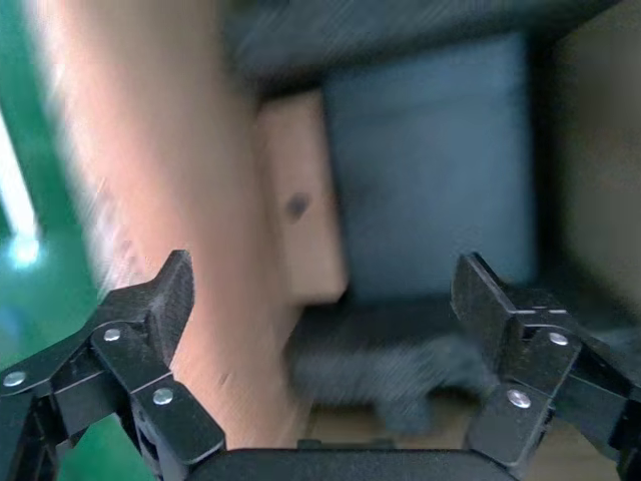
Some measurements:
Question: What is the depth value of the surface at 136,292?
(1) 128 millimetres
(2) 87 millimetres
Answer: (1) 128 millimetres

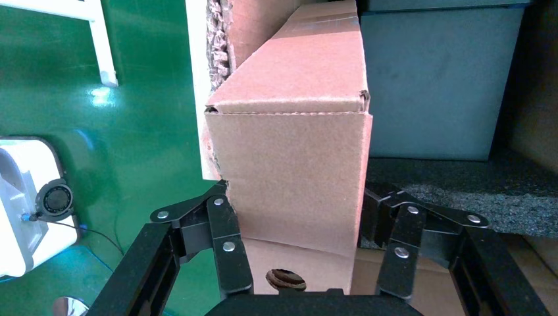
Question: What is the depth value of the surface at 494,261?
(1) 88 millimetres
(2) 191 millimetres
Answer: (1) 88 millimetres

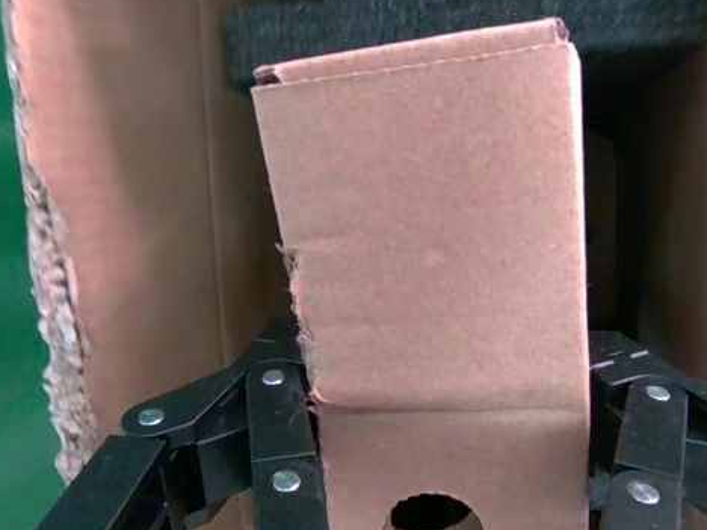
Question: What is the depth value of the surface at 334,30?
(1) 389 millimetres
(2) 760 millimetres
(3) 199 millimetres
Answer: (1) 389 millimetres

